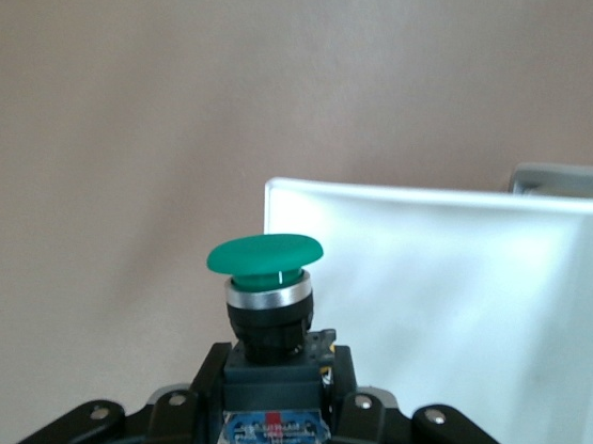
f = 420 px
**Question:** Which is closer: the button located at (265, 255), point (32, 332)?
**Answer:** It's the button located at (265, 255).

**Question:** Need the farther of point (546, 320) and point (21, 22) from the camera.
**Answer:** Point (21, 22).

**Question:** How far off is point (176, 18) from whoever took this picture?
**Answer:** Roughly 34.5 cm from the viewpoint.

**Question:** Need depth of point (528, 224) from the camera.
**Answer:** Roughly 26.6 cm.

